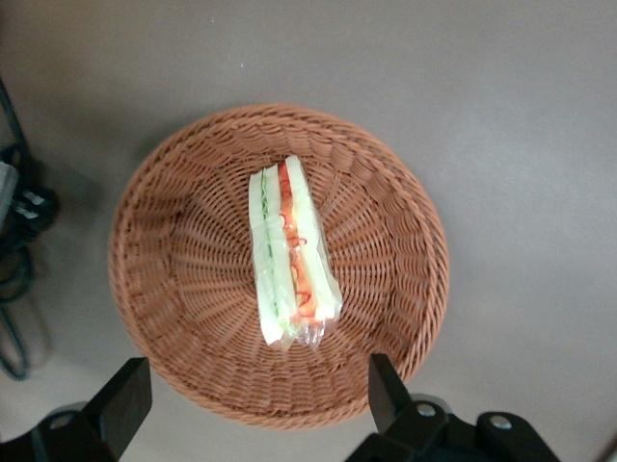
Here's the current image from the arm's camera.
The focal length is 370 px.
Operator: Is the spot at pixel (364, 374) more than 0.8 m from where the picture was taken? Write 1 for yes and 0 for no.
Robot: 0
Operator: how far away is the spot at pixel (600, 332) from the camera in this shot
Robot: 0.358 m
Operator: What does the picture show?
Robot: It shows a sandwich in clear wrapping lying in a round wicker basket, with black gripper fingers in the foreground.
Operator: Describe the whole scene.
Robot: A round, reddish-brown woven basket sits on a plain grey surface with a wrapped sandwich inside it. Two black gripper fingers reach in from the bottom edge. A black cable and a dark object are at the left edge.
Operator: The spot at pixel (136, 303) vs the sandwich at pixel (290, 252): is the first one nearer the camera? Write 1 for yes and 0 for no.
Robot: 0
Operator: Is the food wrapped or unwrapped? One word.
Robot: Wrapped
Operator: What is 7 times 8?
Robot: 7 times 8 is 56.
